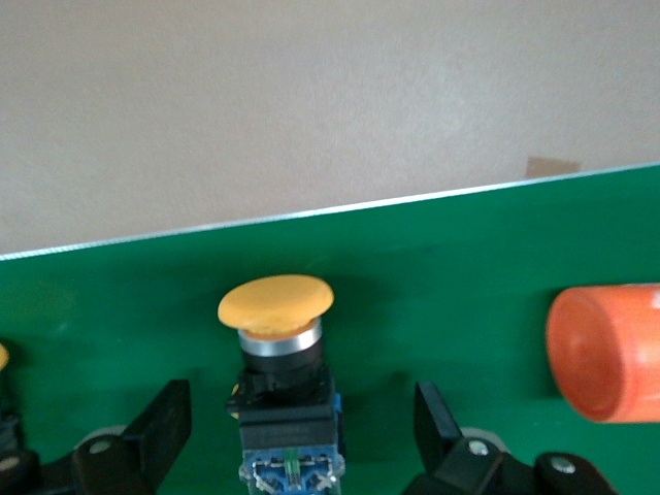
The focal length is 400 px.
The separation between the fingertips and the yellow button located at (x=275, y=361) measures 0.03 m.
